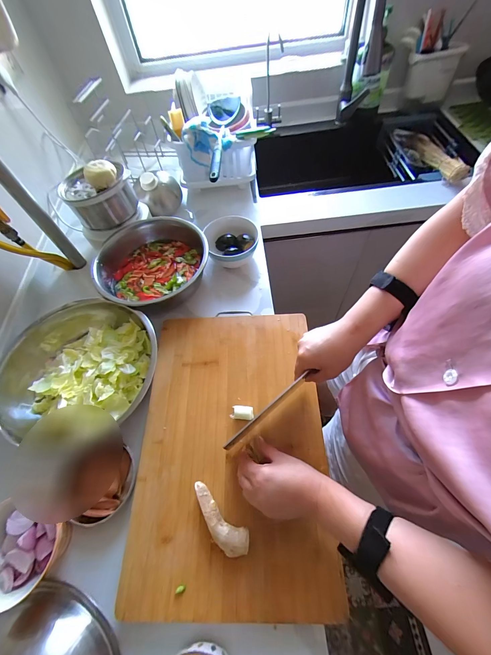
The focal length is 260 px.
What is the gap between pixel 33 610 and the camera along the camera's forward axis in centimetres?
37.9

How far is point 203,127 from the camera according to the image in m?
0.66

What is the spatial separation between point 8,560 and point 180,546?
23.4cm

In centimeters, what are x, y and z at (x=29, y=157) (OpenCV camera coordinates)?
(-60.9, -47.9, 74.2)

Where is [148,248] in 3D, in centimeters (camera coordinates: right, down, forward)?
(-25.3, -20.5, 68.9)

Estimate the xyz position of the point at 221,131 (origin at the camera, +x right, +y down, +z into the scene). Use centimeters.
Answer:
(-6.6, -54.0, 72.8)

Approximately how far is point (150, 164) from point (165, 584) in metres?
1.13

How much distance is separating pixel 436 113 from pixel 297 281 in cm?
83.7

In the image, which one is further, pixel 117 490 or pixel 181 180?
pixel 181 180

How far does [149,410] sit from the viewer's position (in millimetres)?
498

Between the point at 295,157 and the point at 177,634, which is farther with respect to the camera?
the point at 295,157

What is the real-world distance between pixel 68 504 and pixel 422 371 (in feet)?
1.75

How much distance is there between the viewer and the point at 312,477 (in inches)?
13.96

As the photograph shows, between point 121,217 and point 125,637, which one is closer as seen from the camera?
point 125,637

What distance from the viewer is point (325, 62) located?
3.554ft

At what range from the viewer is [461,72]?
99.1cm

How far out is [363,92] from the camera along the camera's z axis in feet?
3.12

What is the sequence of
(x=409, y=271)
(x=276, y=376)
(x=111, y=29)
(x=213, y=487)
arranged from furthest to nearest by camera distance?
(x=111, y=29) → (x=276, y=376) → (x=213, y=487) → (x=409, y=271)

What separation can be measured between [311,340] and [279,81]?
1.16 metres

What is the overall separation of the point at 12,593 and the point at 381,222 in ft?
3.58

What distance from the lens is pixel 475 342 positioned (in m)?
0.21

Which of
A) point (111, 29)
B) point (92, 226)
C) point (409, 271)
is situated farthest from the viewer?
point (111, 29)

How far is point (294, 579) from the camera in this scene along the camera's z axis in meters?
0.37
